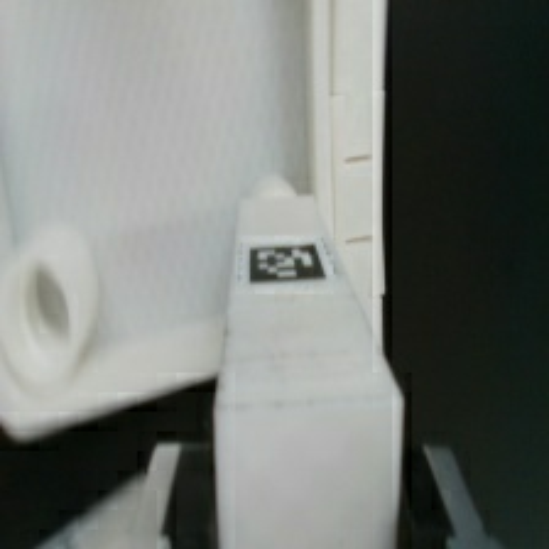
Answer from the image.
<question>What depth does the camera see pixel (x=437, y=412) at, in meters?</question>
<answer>0.217</answer>
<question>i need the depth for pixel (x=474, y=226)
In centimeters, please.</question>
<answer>20.3</answer>
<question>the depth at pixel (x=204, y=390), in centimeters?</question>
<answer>20.5</answer>
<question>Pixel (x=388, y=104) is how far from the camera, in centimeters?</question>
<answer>19.0</answer>
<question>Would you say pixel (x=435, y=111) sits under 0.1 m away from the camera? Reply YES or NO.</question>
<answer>NO.</answer>
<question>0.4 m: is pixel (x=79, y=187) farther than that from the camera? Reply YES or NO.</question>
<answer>NO.</answer>
